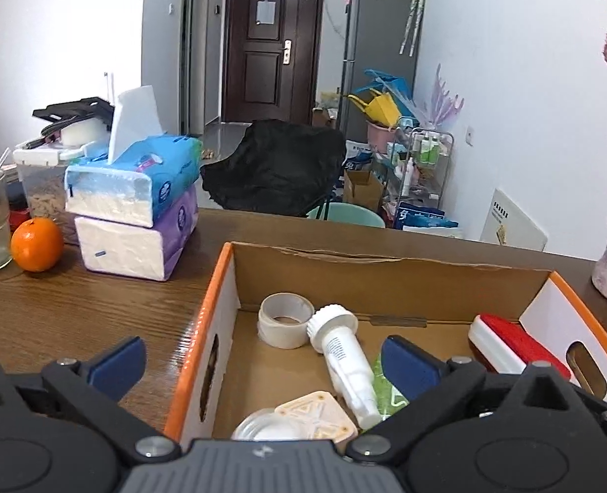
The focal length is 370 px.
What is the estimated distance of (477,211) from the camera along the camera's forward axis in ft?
5.03

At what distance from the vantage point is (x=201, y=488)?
0.05 meters

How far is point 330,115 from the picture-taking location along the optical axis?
3743mm

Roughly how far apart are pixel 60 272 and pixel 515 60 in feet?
5.30

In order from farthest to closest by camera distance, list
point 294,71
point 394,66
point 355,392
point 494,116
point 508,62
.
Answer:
point 294,71 > point 394,66 > point 494,116 > point 508,62 > point 355,392

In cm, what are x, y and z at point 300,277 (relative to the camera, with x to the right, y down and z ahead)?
(-0.3, 2.6, 31.6)

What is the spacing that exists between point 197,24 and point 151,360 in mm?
4009

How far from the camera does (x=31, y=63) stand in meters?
2.08

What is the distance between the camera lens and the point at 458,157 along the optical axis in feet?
5.81

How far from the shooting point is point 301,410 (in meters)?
0.21

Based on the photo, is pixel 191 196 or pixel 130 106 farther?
pixel 191 196

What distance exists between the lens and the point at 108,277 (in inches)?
13.78

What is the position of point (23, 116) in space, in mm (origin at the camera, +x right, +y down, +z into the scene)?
(-2312, -1112, 2293)

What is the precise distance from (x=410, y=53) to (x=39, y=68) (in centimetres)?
293.1

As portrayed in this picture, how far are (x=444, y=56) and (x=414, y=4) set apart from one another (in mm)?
749

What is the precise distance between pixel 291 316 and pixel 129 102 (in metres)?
0.25

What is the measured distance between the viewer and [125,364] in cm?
11.1

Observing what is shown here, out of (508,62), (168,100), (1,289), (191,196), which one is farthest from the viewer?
(168,100)

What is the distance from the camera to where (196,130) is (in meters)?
3.69

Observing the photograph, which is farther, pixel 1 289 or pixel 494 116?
pixel 494 116

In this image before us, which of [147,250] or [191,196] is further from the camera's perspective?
[191,196]

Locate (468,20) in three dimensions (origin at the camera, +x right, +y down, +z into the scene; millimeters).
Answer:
(930, -1216, 1590)

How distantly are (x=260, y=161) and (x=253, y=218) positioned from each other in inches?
47.35
